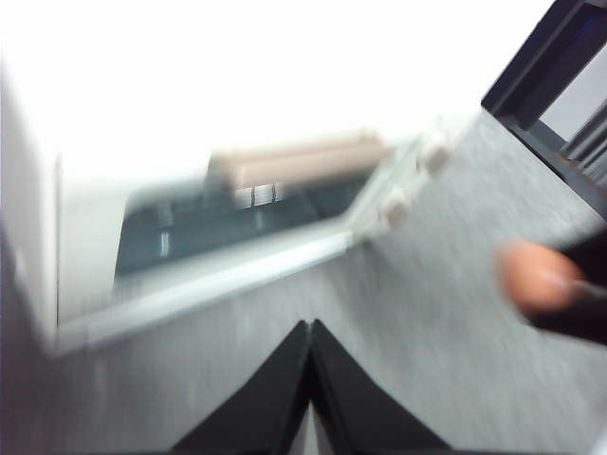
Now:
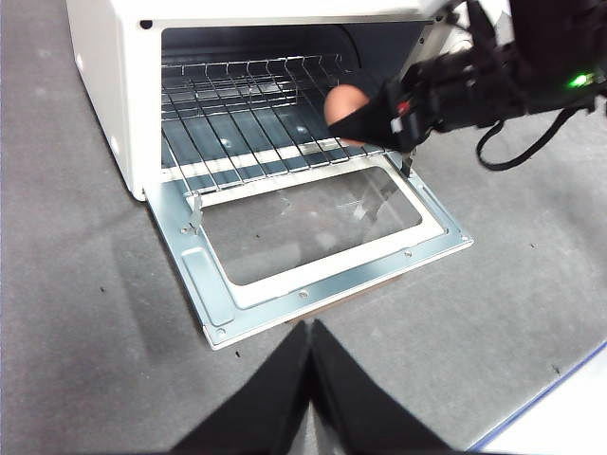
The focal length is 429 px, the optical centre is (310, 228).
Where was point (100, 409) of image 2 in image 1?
out of view
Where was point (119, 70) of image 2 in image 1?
[30, 210]
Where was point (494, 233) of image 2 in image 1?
[465, 335]
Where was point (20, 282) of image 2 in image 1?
out of view
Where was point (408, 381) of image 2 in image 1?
out of view
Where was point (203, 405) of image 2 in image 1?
out of view
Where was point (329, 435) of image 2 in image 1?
on the gripper
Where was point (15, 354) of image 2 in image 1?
out of view
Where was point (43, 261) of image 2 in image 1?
out of view
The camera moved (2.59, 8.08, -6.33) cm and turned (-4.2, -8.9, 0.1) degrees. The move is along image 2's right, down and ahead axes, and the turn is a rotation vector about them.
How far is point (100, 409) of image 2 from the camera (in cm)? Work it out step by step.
In image 1: out of view, so can't triangulate
Depth: about 30.8 cm
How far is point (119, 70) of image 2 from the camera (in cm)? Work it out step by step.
In image 1: (30, 210)
Lens distortion: small
Corrected for the turn = (30, 210) rotated by (4.2, 8.9, -0.1) degrees = (116, 181)
Shift in y = 181 - 70 = 111 px
Pixels from centre = 181 - 228 = -47 px
Depth = (focal length * move down - pixels from centre * move ahead) / shift = (429 * 8.08 - (-47) * (-6.33)) / 111 = (3466.32 - 297.51) / 111 = 3168.81 / 111 = 28.5 cm
